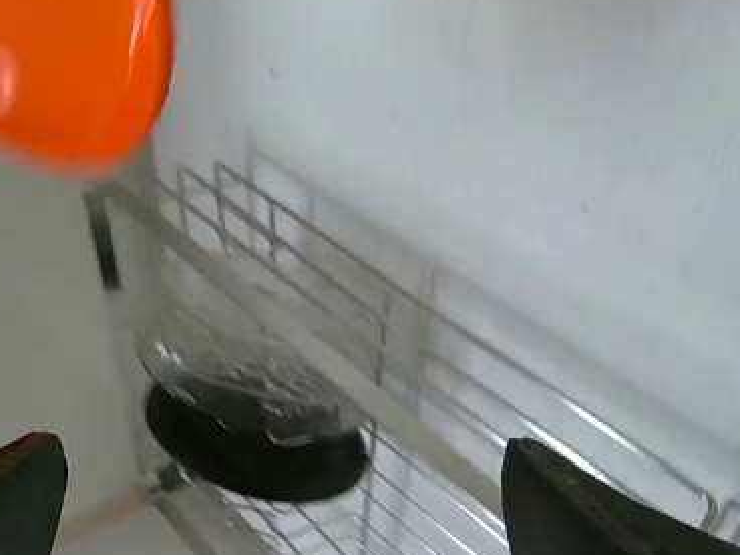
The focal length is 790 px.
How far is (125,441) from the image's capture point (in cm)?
82.7

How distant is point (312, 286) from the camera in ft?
1.766

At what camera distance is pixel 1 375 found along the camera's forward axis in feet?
2.231

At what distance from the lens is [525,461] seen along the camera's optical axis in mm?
131

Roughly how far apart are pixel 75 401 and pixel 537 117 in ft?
1.874

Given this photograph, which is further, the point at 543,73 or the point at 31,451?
the point at 543,73

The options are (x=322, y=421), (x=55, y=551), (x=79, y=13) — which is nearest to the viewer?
(x=79, y=13)

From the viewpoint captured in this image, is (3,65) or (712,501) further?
(712,501)

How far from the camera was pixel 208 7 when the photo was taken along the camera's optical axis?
51.6 centimetres

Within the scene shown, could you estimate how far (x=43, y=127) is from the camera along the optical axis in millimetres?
214

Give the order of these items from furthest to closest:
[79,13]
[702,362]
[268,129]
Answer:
[268,129] > [702,362] > [79,13]

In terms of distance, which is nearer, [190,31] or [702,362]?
[702,362]

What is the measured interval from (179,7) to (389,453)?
0.334 m

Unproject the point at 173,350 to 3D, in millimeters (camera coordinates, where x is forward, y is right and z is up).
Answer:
(429, -109, -41)

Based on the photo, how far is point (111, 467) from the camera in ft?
2.730

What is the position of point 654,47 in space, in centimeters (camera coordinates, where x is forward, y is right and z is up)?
(30.4, 10.2, 8.2)

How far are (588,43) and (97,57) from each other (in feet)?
0.669

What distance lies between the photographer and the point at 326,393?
442 mm

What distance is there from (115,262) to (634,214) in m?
0.357

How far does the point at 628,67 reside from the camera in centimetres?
31.4

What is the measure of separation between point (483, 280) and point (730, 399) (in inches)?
5.20

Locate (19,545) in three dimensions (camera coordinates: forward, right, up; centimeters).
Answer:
(12.0, -5.7, -4.3)

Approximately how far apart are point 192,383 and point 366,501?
207 millimetres
